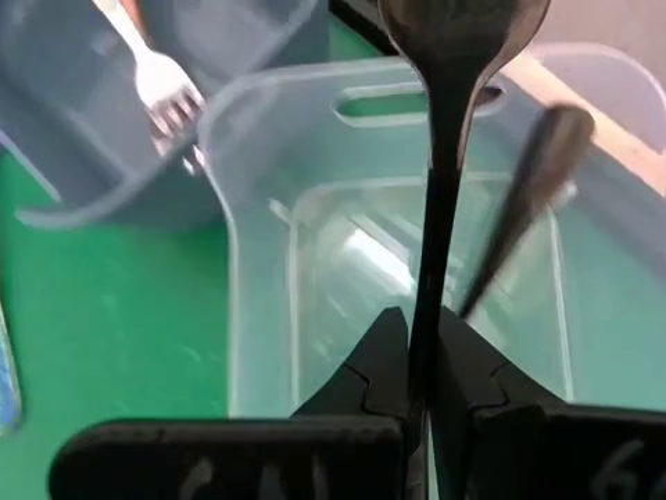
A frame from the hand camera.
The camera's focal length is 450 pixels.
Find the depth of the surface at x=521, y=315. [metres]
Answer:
0.186
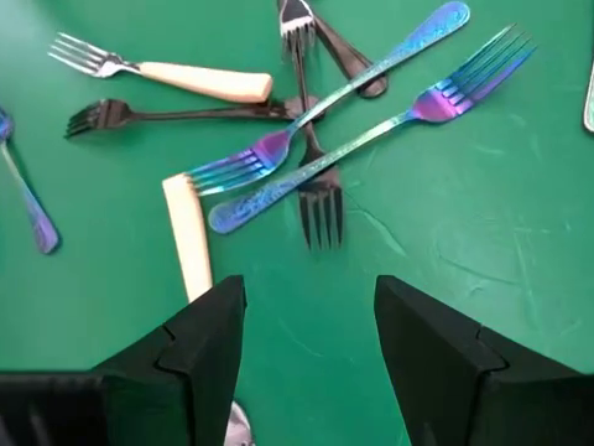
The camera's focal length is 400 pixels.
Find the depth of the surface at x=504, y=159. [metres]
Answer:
0.223
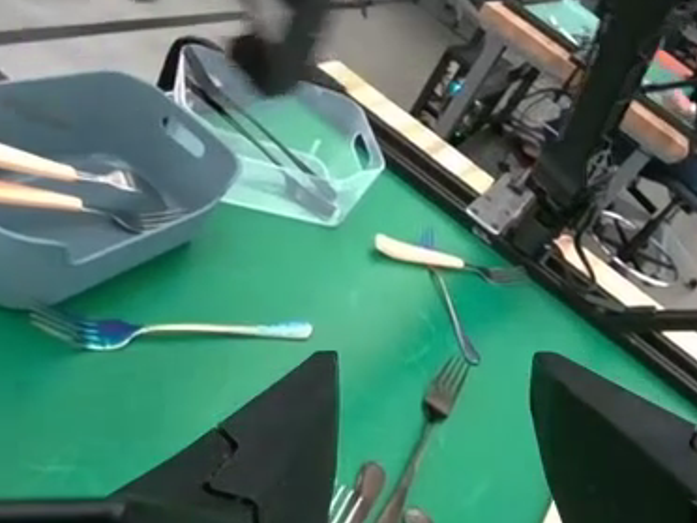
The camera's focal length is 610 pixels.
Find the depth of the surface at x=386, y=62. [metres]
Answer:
3.483
